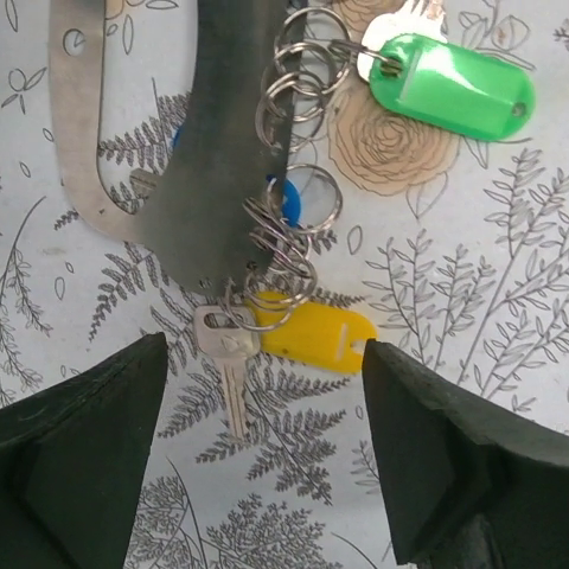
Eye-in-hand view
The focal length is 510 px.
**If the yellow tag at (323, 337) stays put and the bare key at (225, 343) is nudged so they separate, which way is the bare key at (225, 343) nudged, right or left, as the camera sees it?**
left

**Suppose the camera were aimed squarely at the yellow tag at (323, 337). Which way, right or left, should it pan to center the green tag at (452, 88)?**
right

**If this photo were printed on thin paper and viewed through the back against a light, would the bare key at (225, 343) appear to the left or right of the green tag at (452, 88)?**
right

